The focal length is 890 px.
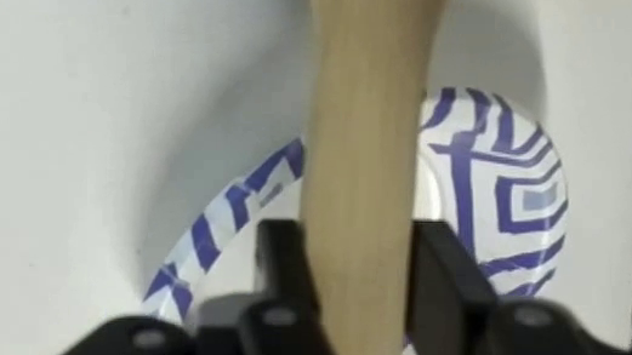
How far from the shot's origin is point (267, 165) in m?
0.224

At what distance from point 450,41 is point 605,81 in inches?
3.05

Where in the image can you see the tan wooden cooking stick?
[374, 41]

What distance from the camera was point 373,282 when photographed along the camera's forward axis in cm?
16.4

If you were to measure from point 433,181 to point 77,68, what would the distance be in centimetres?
13.3

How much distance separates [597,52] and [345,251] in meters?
0.191

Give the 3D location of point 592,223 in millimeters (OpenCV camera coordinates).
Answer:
(110, 19, 378)

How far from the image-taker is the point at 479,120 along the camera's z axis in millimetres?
254

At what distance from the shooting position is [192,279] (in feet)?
0.758

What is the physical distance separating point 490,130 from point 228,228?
8.2 centimetres

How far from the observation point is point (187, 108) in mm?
246

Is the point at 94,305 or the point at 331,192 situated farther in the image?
the point at 94,305

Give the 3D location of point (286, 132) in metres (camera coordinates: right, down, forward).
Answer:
(-0.009, -0.013, 0.269)

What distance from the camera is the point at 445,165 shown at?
0.302 meters

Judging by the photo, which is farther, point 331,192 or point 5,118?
point 5,118

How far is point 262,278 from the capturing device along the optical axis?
14.6 centimetres

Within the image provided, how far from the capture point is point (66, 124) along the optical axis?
229 mm

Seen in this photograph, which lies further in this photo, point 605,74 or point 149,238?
point 605,74
